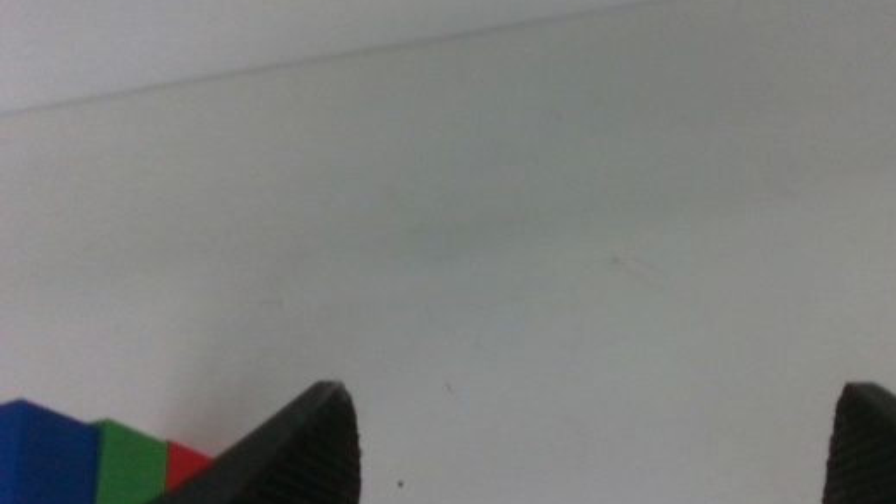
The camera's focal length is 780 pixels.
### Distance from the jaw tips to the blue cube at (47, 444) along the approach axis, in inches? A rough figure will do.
about 8 inches

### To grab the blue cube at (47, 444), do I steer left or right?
left

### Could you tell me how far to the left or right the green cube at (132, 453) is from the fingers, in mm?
left by 220 millimetres

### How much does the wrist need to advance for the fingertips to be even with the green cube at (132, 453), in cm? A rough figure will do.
about 23 centimetres

